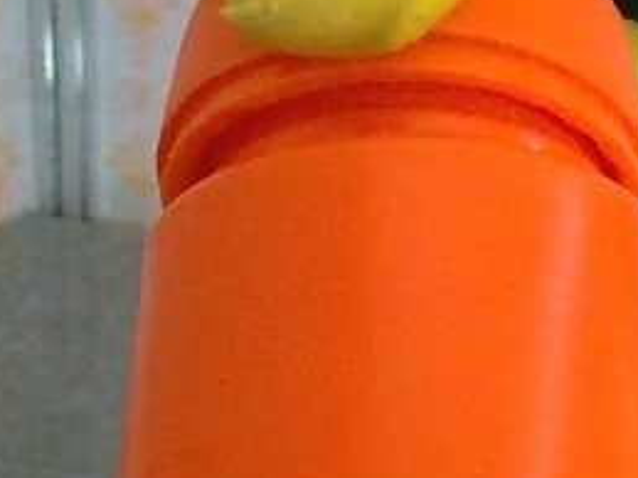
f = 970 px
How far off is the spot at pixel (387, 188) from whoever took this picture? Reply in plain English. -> Looking through the camera, the spot at pixel (387, 188) is about 7.2 centimetres away.
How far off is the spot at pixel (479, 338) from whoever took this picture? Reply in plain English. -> Looking through the camera, the spot at pixel (479, 338) is about 6.8 centimetres away.
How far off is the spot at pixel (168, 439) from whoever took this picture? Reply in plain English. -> Looking through the camera, the spot at pixel (168, 439) is about 7.2 centimetres away.
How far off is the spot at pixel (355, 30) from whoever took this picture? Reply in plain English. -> Looking through the camera, the spot at pixel (355, 30) is about 7.7 centimetres away.
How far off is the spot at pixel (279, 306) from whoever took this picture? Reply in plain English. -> Looking through the camera, the spot at pixel (279, 306) is about 7.1 centimetres away.
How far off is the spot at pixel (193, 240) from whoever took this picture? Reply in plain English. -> Looking through the camera, the spot at pixel (193, 240) is about 7.9 centimetres away.
